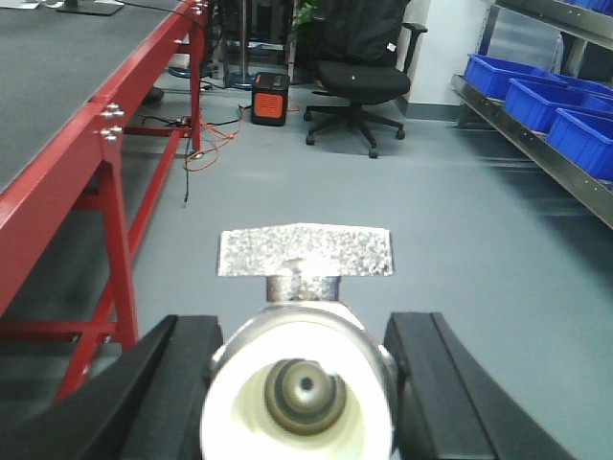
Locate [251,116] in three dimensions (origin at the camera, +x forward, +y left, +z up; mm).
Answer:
(3129, 291, 612)

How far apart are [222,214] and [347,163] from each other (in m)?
0.902

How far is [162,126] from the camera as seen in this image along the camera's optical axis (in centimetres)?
280.7

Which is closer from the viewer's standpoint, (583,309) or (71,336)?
(71,336)

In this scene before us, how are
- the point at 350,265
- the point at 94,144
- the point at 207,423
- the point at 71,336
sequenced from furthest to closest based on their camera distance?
1. the point at 71,336
2. the point at 94,144
3. the point at 350,265
4. the point at 207,423

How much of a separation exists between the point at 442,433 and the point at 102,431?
0.168 feet

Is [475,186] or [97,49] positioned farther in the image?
[475,186]

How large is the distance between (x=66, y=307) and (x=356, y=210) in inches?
51.39

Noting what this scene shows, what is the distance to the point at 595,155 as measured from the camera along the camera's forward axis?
74.85 inches

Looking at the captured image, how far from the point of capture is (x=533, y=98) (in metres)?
2.404

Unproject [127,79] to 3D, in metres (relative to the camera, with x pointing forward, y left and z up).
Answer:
(0.952, 0.335, 0.260)

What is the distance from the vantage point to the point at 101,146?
0.854m

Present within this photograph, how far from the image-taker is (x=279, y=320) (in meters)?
0.103

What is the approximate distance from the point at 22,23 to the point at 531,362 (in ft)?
5.633

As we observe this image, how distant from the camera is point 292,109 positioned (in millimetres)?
3394

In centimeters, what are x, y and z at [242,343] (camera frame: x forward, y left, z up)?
(9.9, 1.1, -2.8)

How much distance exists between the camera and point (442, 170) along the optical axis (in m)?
2.746

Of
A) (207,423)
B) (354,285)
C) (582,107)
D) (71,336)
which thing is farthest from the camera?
(582,107)

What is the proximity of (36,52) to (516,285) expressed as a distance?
1783mm

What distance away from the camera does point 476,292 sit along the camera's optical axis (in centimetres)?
182.1

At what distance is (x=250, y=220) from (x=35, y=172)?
146.9cm

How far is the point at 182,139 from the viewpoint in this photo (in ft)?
8.939

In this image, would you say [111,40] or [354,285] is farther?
[354,285]
